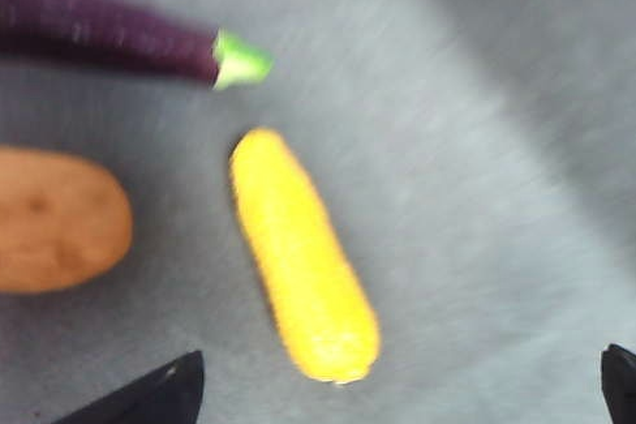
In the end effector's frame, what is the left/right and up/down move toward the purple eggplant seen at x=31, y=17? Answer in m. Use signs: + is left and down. [0.178, -0.076]
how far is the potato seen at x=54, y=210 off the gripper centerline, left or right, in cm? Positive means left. 14.0
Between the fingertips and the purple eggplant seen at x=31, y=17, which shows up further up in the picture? the purple eggplant seen at x=31, y=17
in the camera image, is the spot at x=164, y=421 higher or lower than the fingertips lower
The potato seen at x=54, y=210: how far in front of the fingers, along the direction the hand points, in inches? 4.5
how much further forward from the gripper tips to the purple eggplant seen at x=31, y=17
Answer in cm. 18.8
